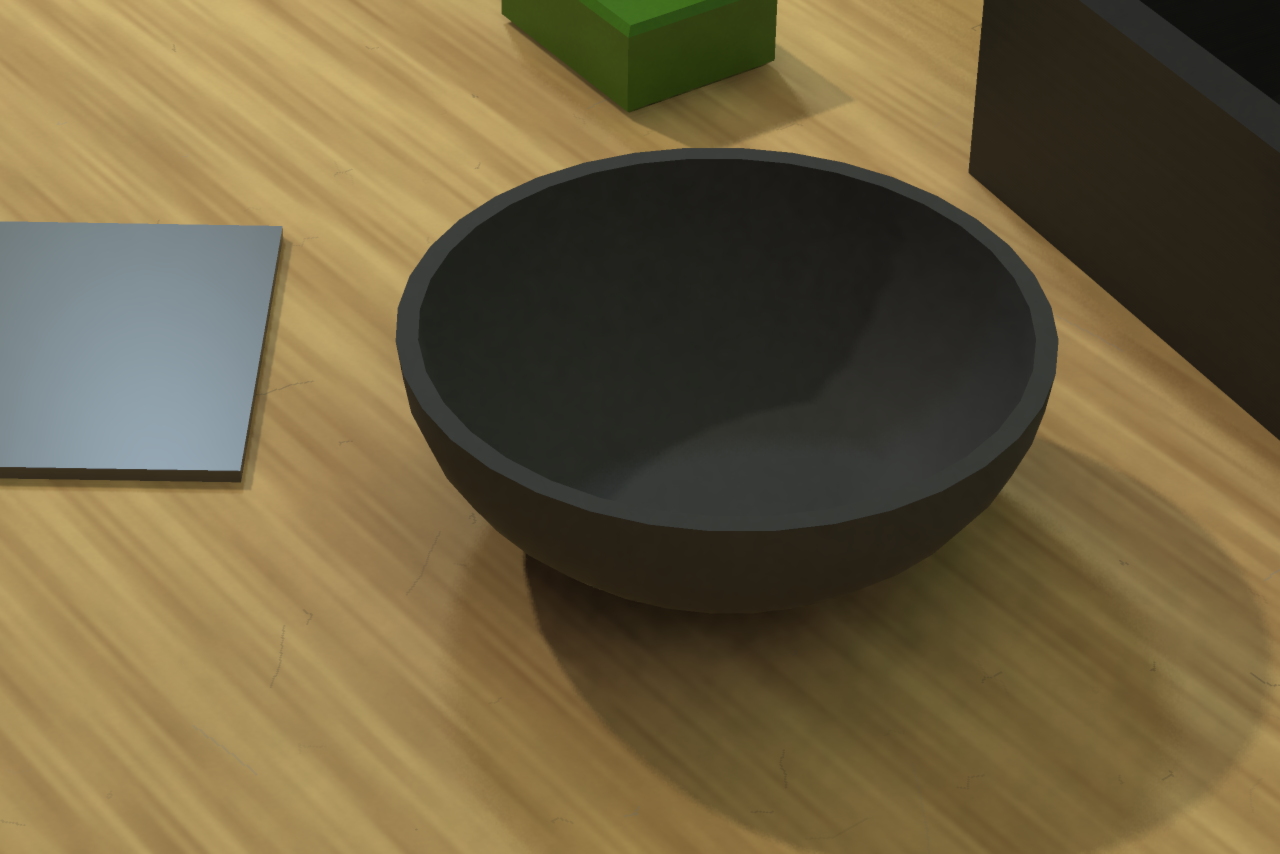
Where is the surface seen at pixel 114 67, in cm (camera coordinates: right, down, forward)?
(-8.8, -6.0, 54.7)

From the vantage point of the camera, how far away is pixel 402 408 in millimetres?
472

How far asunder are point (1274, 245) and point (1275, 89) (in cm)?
8.9

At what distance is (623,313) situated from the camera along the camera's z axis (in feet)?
1.548

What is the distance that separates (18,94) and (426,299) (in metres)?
0.129

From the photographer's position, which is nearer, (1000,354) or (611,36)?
(1000,354)

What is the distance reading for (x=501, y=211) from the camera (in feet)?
1.502

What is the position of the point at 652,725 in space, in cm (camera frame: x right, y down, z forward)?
(0.2, 3.8, 41.8)

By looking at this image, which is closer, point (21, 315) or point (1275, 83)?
point (21, 315)

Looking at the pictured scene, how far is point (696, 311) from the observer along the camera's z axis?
47.4 centimetres

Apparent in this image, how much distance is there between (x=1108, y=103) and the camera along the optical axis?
483 mm

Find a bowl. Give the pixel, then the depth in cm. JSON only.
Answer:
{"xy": [725, 373], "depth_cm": 47.2}

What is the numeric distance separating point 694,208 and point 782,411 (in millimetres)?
33

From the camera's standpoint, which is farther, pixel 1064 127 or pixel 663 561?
pixel 1064 127

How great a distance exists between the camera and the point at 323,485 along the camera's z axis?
1.500 feet

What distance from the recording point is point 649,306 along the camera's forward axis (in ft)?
1.552

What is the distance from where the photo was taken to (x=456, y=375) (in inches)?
17.69
